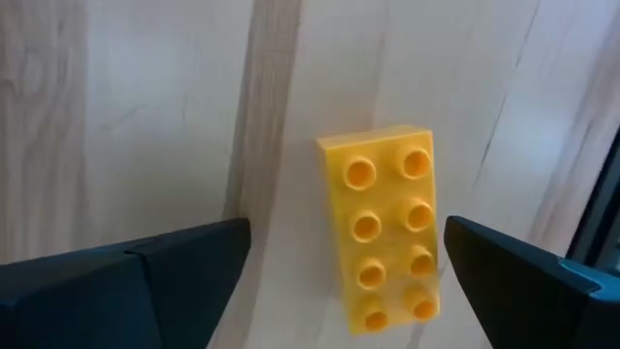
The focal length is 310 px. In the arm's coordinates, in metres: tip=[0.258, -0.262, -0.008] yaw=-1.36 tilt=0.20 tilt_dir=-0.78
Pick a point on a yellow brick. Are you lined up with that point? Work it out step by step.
Yellow brick: at (385, 228)
Spot straight below the gripper: (342, 232)
Gap right in the image ≈ 0.007 m
Gap up in the image ≈ 0.010 m
Image right, in the arm's axes = (cos(yaw), sin(yaw)) = (cos(-1.36), sin(-1.36)) = (0.209, -0.978)
Image up, in the arm's axes = (-sin(yaw), cos(yaw)) = (0.978, 0.209)
Move = gap right × image right + gap up × image up = 0.007 × (0.209, -0.978) + 0.010 × (0.978, 0.209) = (0.011, -0.005) m
Goal = tip + move = (0.258, -0.262) + (0.011, -0.005) = (0.269, -0.267) m
Distance to move = √(0.011² + (-0.005)²) = 0.012 m
Lined up (within 0.02 m)? 0.012 < 0.02, so yes
